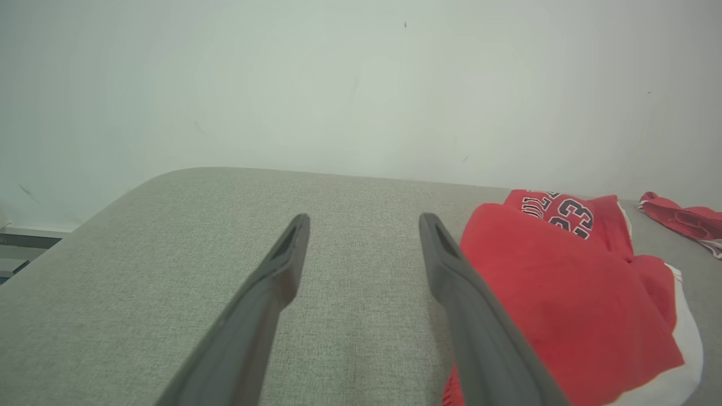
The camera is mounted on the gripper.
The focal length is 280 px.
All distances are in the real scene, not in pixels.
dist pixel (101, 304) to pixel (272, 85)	46.6 cm
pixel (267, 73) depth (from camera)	52.9 cm
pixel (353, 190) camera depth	40.6 cm
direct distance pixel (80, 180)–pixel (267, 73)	52.0 cm
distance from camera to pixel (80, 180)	61.0 cm
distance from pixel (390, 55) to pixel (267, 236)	43.3 cm
